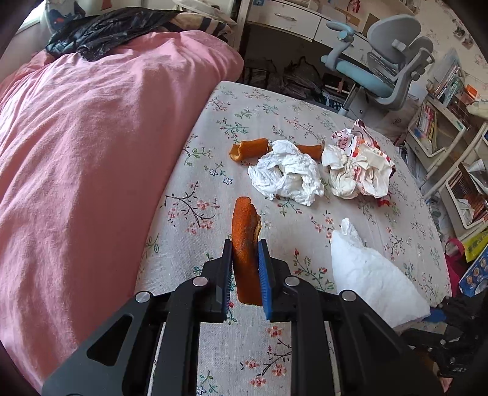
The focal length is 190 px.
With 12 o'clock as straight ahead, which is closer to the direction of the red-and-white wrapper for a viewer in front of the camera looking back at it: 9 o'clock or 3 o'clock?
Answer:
9 o'clock
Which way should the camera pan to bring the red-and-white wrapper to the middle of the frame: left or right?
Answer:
right
